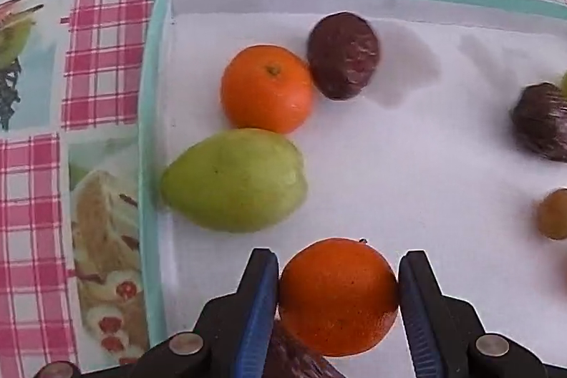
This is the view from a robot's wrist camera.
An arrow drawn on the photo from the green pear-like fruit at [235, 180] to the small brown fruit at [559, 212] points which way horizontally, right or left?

Right

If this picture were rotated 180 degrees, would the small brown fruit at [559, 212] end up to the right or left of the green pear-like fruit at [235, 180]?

Left

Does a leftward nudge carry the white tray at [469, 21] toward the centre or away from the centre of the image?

Toward the centre

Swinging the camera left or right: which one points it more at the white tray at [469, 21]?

Right

